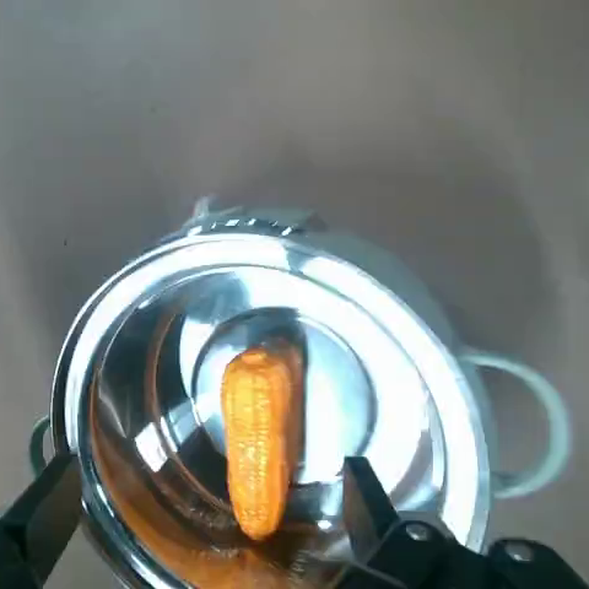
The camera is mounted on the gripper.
camera depth of the corn at (257, 437): 29.4 cm
length (the corn at (257, 437)): 12.9 cm
